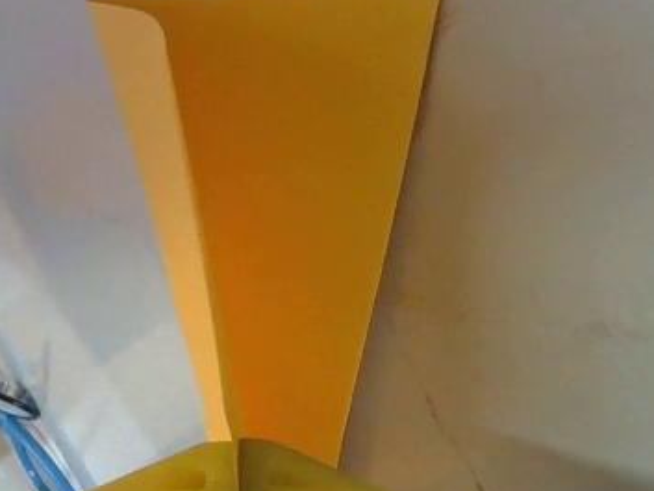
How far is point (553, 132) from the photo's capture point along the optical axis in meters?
0.08

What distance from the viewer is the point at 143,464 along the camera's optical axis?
0.29m

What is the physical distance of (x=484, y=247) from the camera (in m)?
0.09

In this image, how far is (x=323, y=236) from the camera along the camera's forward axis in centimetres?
10.3

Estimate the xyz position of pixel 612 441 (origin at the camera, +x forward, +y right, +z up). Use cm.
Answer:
(9.3, 3.4, -2.3)

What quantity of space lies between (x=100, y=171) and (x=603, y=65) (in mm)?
127

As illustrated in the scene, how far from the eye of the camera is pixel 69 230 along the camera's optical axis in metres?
0.21

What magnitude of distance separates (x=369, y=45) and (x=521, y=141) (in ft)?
0.06

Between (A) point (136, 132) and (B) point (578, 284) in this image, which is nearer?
(B) point (578, 284)

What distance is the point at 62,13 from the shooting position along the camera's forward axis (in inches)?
5.67

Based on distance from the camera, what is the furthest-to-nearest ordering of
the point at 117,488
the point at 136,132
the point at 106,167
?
1. the point at 106,167
2. the point at 136,132
3. the point at 117,488

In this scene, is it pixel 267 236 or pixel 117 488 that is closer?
pixel 117 488

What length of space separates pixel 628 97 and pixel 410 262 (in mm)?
41

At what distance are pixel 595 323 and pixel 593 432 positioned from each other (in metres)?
0.02

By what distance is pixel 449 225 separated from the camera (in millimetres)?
94

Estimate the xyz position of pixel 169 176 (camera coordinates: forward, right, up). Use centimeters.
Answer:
(13.7, -3.0, 1.3)

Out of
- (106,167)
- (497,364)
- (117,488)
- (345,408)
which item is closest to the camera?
(117,488)

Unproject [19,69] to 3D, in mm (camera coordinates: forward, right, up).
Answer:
(178, -79, 45)

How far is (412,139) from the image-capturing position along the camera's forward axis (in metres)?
0.09

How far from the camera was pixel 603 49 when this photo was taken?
6.9 cm

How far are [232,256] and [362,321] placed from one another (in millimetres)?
22

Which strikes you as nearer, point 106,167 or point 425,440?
point 425,440

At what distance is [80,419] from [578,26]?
32.5cm
